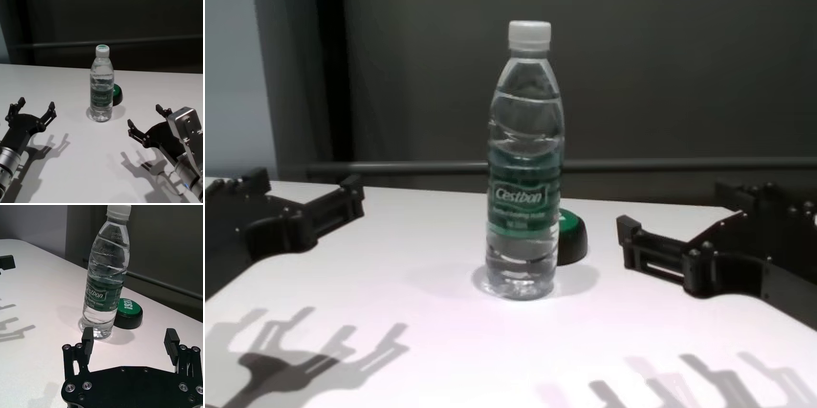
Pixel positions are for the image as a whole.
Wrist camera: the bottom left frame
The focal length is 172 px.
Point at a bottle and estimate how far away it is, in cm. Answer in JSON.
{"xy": [104, 279], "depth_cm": 25.8}
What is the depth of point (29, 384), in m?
0.228
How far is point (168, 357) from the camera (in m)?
0.335
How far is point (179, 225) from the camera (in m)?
0.801
